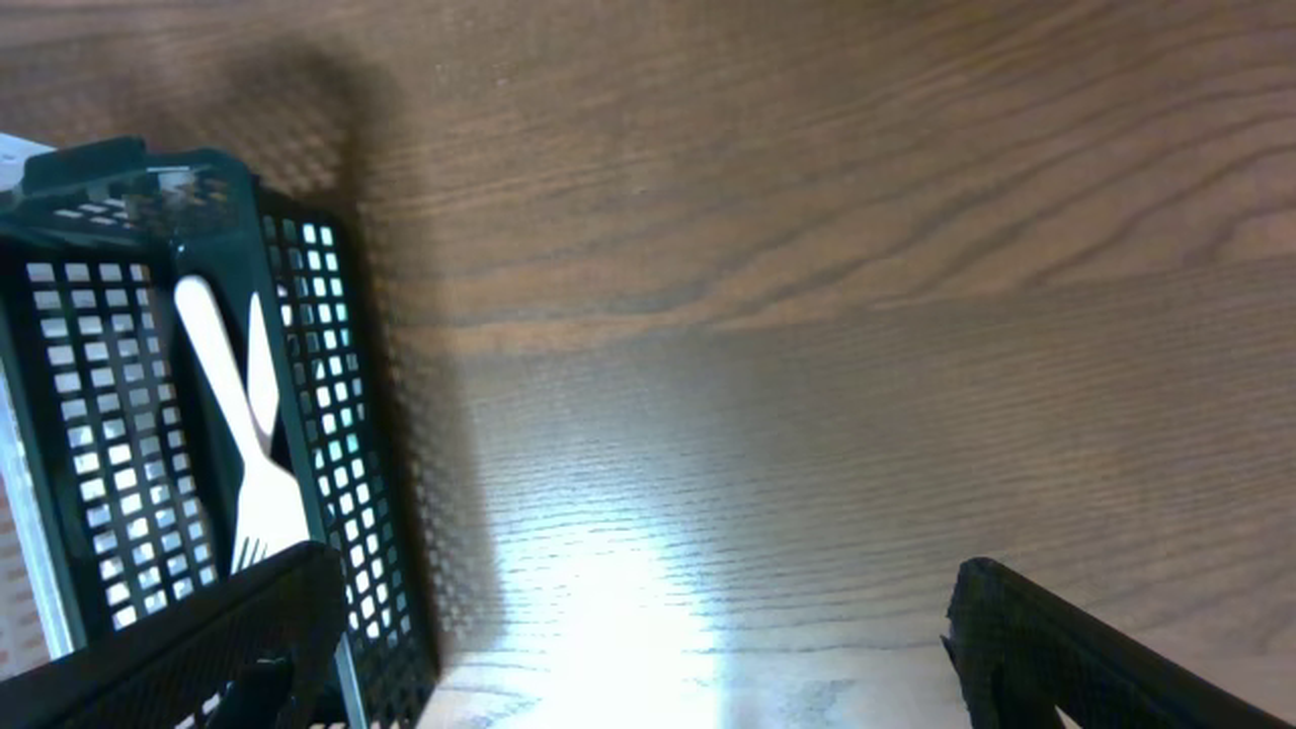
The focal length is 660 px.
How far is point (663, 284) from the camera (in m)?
0.316
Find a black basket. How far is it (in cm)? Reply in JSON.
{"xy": [128, 219], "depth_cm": 29.4}
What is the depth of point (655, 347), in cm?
32.0
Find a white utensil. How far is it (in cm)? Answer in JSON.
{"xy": [272, 529], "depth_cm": 33.8}
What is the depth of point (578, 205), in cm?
31.7
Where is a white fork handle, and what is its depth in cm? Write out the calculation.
Position in the image: (195, 302)
Edge pixels: (185, 279), (258, 459)
Span in pixels = sqrt((258 - 185)**2 + (459 - 279)**2) = 194 px
Real span ~ 10.1 cm
Depth = focal length * real span / span in pixels = 660 * 10.1 / 194 = 34.4 cm
